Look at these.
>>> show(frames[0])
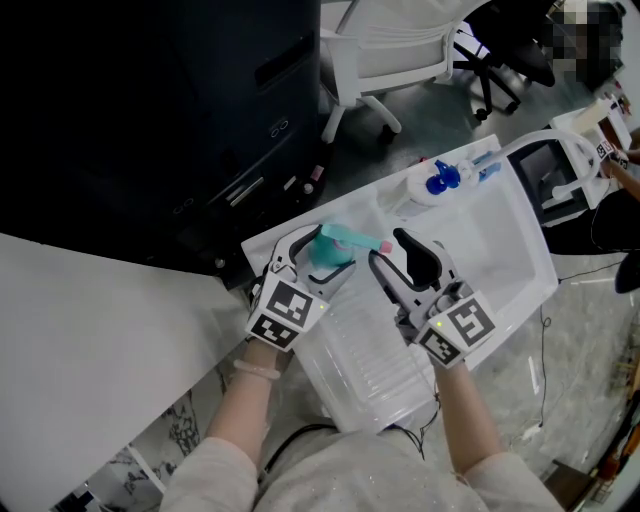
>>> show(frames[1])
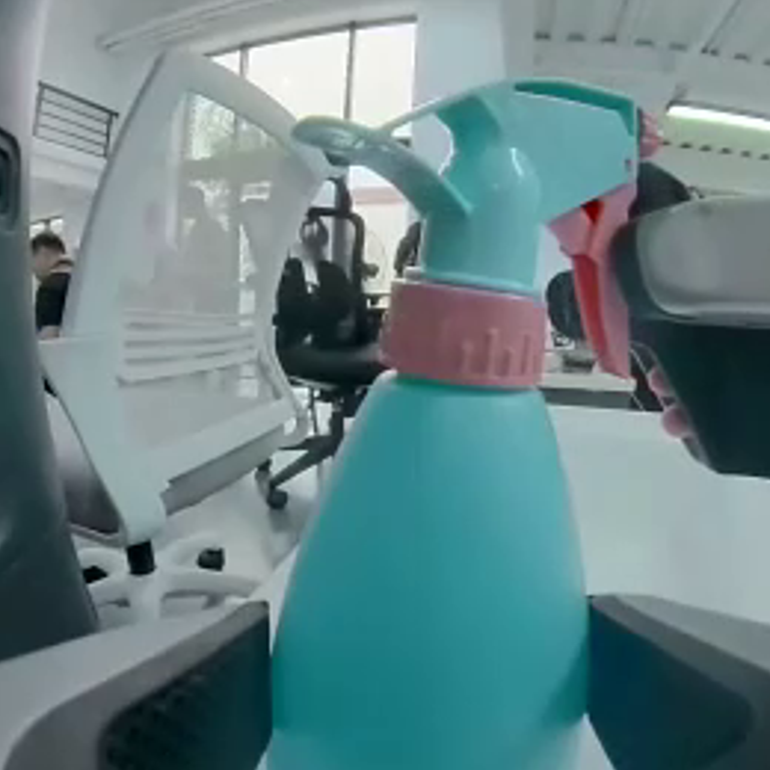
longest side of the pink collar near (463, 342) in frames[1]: 2 centimeters.
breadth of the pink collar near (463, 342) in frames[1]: 1 centimeter.
